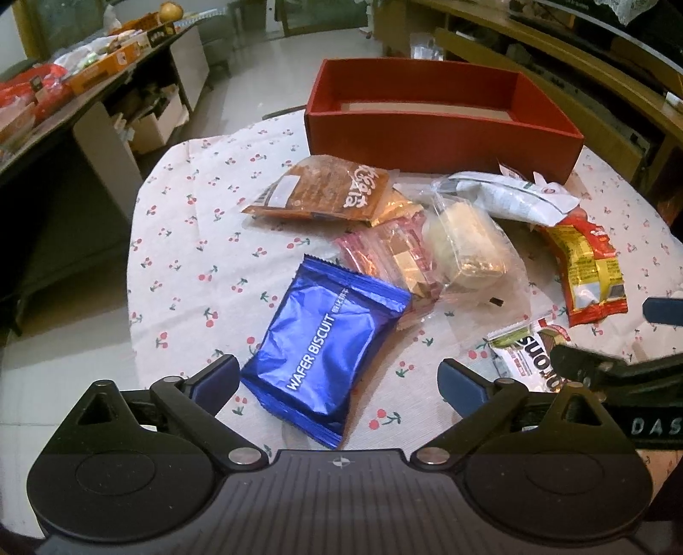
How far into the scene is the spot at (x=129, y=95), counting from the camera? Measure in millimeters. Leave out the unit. 628
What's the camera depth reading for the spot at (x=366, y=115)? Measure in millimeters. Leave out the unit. 249
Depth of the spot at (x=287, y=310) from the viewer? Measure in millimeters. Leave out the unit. 203
